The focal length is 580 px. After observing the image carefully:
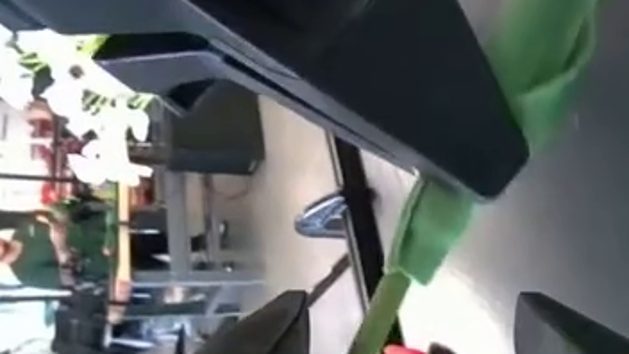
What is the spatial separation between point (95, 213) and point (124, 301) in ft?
1.987

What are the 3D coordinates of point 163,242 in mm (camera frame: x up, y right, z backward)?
(-407, -918, -3636)

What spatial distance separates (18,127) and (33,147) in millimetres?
188

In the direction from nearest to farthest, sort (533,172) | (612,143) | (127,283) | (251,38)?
(251,38) → (612,143) → (533,172) → (127,283)

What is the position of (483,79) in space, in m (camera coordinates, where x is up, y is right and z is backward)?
(0.016, 0.028, -0.096)

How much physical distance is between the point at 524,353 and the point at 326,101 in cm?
5.3

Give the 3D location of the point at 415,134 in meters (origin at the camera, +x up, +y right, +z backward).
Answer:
(0.007, 0.016, -0.093)

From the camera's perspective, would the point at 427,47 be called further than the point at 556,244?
No

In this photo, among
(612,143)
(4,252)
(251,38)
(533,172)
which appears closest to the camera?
(251,38)

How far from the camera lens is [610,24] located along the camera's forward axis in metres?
0.316

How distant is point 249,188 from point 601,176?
372.4 cm

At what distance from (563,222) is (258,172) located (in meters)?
3.538

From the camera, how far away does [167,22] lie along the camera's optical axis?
89mm

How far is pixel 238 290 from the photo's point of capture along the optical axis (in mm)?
4006

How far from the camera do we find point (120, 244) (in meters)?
3.261

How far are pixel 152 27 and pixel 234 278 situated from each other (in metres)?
3.599

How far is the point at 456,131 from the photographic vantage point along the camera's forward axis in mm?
95

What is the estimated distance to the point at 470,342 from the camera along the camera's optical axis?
405 millimetres

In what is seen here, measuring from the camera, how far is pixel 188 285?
3.467m

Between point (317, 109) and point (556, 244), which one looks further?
point (556, 244)

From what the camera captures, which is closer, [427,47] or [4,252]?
[427,47]

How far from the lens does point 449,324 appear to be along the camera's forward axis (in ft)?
1.420

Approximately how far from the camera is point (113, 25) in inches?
3.62
